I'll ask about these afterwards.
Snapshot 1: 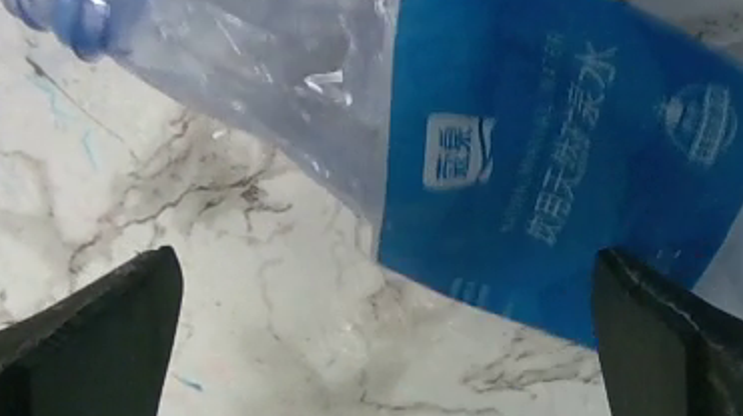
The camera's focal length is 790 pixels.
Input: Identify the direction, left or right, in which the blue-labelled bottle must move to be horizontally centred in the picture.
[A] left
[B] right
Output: A
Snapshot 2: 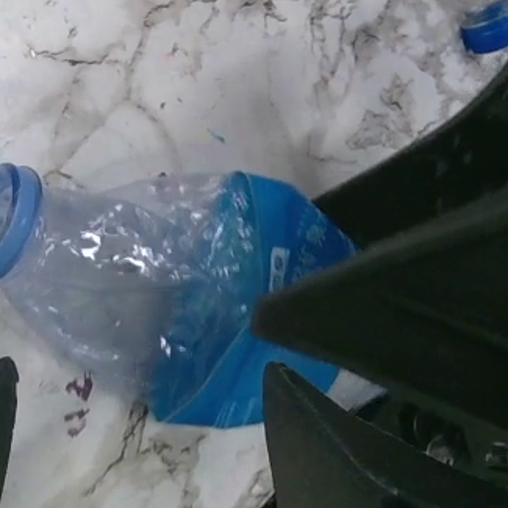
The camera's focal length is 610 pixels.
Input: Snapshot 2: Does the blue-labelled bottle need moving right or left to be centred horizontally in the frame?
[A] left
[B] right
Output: B
